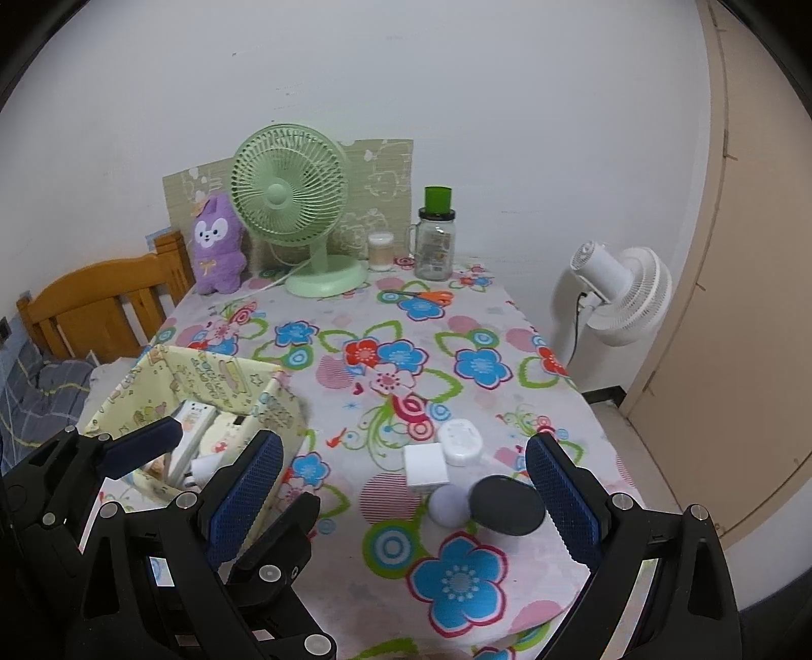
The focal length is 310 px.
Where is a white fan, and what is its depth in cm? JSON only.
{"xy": [627, 303], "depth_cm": 61.1}
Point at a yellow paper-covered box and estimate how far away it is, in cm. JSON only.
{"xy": [170, 374], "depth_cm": 30.8}
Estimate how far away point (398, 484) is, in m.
0.284
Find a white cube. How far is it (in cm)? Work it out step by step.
Position in the image: (427, 473)
Endpoints: (405, 470), (445, 465)
Size in pixels = √((445 − 405)² + (470 − 465)²) = 40 px
True size ≈ 3.7 cm
Distance = focal length × true size ÷ size in pixels = 310 × 3.7 ÷ 40 = 28.7 cm
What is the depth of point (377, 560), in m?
0.222
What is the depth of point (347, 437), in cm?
32.8
